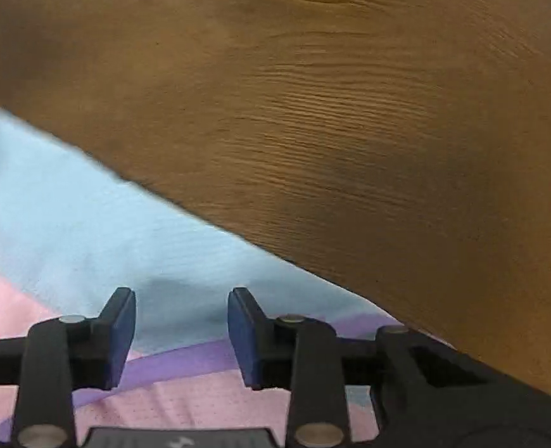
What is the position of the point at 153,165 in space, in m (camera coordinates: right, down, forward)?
(-0.053, -0.026, 0.202)

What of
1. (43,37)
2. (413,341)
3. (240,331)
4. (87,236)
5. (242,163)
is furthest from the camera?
(43,37)

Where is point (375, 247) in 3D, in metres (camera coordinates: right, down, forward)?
(0.042, 0.010, 0.195)

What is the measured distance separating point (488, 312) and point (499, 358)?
2.1 cm

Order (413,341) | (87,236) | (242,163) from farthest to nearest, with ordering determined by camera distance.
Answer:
(242,163) → (87,236) → (413,341)

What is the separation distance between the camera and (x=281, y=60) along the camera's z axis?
0.749ft

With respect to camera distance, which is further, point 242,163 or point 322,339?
point 242,163

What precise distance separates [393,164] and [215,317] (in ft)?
0.342

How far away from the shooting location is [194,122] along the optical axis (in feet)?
0.693

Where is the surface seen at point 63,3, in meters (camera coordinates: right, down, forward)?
(-0.123, -0.132, 0.239)

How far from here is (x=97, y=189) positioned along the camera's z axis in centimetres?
18.9

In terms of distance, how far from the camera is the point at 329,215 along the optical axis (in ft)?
0.654

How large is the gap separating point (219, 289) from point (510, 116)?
0.176 metres

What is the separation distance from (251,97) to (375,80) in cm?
6.5

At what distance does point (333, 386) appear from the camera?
0.074 meters

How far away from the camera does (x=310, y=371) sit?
0.257ft

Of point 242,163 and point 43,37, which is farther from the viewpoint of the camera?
point 43,37

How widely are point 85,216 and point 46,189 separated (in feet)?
0.078

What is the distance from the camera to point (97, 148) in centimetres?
20.3

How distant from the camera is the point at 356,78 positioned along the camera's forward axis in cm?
22.7

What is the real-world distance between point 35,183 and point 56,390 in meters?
0.150

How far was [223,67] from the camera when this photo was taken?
0.738 feet

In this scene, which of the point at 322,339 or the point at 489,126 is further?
the point at 489,126
